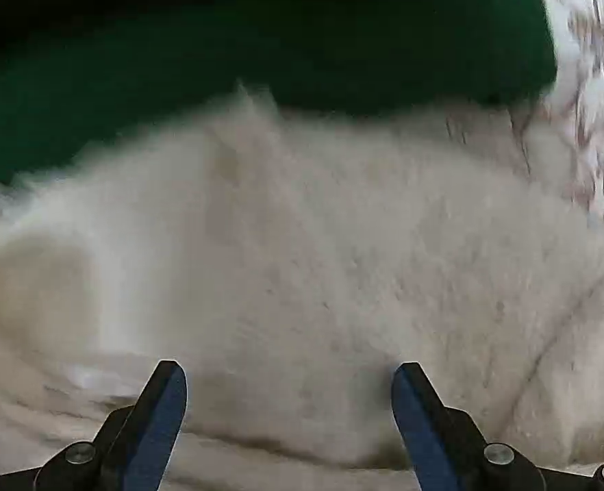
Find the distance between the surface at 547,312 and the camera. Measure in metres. Somewhere near 0.105 metres.
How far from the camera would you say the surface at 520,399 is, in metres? I'd say 0.103 metres.
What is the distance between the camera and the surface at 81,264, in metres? Approximately 0.119 metres.
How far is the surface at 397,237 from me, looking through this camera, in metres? 0.112 metres from the camera.
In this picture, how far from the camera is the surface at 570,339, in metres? About 0.102 metres.
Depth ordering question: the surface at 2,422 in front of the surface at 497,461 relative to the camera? No.
